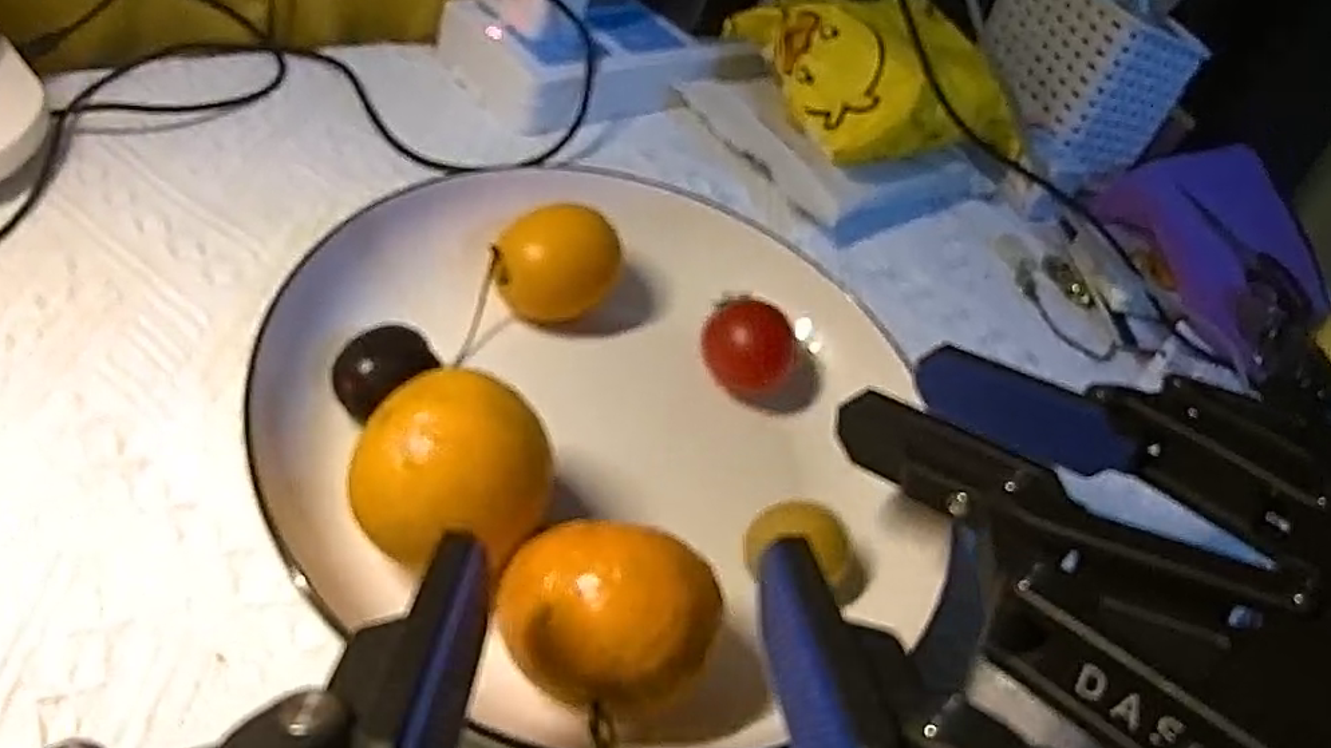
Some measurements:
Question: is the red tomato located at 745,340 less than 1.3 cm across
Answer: No.

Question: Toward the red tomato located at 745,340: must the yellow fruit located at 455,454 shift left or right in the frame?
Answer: right

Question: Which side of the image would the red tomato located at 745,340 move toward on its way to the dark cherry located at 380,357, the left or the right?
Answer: left

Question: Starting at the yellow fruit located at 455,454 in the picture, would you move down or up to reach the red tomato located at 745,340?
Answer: up

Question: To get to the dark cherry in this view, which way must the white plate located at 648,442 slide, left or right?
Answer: left

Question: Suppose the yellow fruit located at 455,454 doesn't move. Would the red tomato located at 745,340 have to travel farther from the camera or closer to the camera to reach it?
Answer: closer

